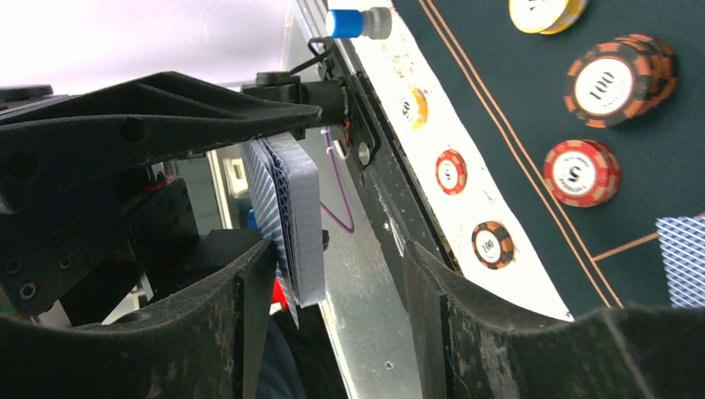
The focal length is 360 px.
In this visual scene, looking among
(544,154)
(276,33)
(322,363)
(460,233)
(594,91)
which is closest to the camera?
(594,91)

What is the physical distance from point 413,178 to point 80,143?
0.339 meters

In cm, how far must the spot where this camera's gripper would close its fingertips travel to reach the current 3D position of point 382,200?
32.5

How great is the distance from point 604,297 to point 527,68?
0.505ft

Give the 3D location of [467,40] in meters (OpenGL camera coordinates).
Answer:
(0.089, 0.127, -0.282)

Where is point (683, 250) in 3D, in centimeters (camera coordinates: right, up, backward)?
(16.4, -2.5, -17.8)

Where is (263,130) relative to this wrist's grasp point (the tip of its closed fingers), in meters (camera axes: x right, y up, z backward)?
(-0.033, 0.048, -0.002)

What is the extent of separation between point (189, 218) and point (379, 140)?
0.956ft

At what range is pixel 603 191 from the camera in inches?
7.85

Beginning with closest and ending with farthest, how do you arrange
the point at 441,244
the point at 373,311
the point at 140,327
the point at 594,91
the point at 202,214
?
the point at 140,327
the point at 594,91
the point at 441,244
the point at 373,311
the point at 202,214

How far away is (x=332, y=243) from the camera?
28.07 inches

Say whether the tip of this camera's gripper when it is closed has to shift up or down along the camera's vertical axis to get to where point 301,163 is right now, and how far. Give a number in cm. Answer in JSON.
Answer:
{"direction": "up", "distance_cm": 3.2}

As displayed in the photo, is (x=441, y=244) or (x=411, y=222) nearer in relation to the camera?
(x=441, y=244)

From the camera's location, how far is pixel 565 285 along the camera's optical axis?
9.61 inches

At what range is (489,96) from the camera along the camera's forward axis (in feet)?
0.892

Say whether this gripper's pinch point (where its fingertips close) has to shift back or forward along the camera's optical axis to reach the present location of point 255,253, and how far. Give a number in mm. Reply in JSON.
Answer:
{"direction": "back", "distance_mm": 23}

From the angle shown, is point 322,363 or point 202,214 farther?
point 202,214

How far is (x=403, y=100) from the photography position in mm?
359

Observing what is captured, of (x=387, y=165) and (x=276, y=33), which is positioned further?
(x=276, y=33)

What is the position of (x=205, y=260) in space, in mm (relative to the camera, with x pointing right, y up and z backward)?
(-78, -31, -187)

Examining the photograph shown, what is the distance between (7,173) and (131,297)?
0.088 metres

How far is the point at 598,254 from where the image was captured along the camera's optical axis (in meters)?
0.219

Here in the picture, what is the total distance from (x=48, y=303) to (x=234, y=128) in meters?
0.087

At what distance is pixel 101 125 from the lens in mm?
113

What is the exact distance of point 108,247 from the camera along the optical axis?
0.144 m

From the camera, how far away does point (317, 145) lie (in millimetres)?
672

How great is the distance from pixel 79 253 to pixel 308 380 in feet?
3.366
